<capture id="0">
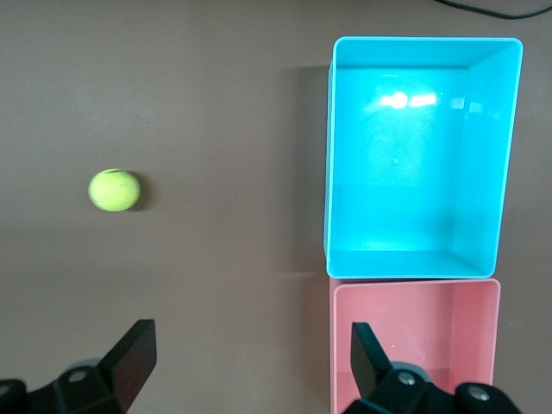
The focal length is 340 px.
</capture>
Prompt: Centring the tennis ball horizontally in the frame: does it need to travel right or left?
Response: right

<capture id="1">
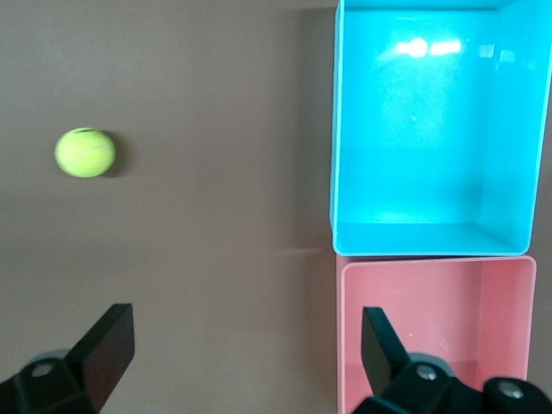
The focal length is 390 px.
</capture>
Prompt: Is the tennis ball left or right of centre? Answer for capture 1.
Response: left

